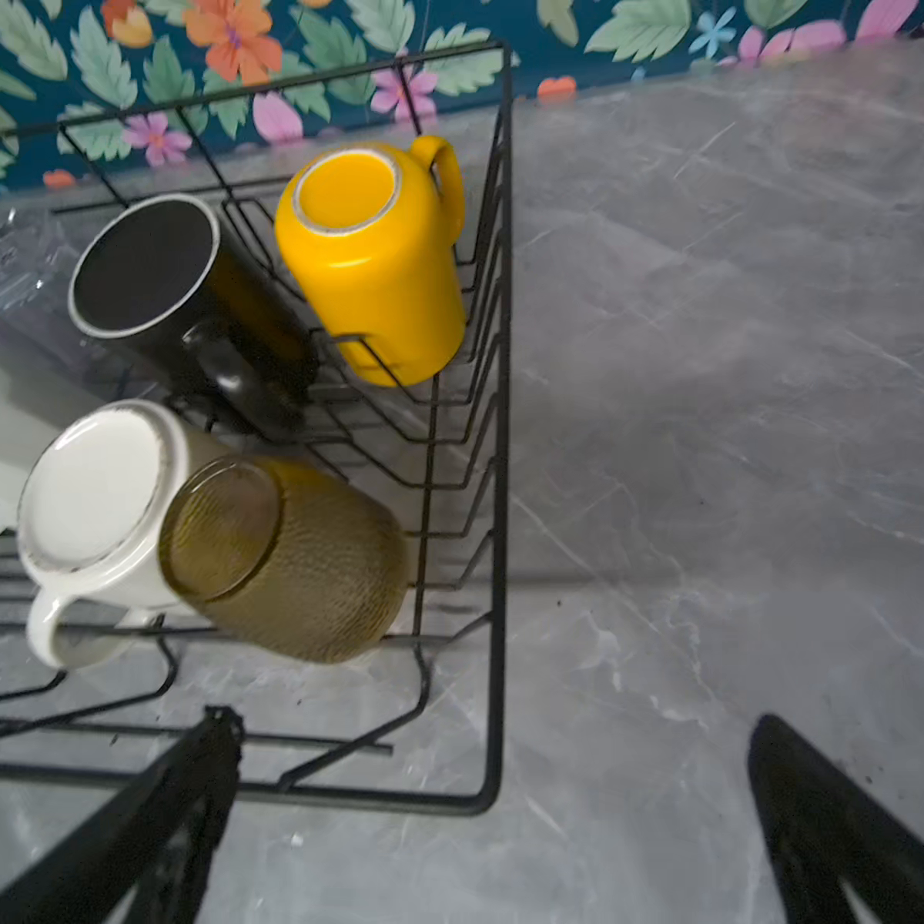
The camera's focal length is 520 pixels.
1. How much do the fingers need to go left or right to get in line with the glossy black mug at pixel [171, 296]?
0.137 m to the left
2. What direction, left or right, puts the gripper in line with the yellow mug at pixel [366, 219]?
left
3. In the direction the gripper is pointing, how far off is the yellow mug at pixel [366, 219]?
0.187 m
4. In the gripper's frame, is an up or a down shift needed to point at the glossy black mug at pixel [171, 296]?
up
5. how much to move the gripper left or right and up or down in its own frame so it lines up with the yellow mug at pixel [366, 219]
0.050 m to the left / 0.068 m up
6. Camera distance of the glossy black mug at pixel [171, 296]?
0.230 m
